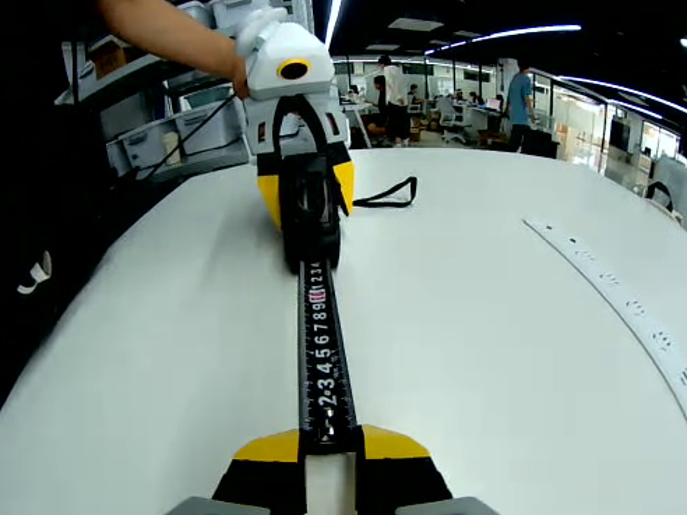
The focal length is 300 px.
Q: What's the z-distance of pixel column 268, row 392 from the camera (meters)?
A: 0.142 meters.
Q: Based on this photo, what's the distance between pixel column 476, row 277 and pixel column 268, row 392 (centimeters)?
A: 17.5 centimeters.
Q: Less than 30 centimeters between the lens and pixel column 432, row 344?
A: Yes.
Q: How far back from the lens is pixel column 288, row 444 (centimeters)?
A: 8.2 centimeters.
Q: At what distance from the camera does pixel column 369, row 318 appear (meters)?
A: 0.187 meters.
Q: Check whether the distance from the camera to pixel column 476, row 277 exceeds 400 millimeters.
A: No.
